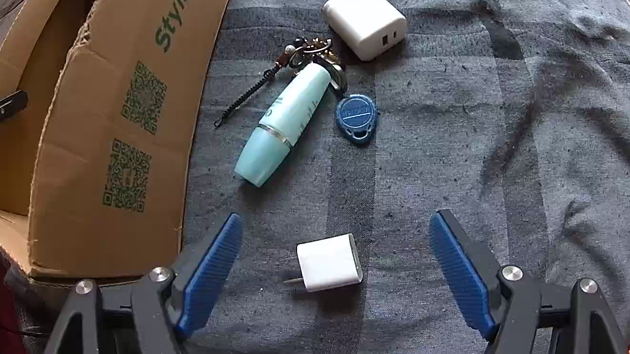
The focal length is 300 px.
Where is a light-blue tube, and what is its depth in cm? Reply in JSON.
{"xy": [280, 128], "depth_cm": 17.3}
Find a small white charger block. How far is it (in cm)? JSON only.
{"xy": [360, 14], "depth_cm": 19.4}
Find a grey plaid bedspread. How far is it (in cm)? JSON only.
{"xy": [524, 100], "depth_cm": 17.9}
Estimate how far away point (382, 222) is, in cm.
16.6
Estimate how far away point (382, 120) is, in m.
0.189
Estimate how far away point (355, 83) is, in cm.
20.0
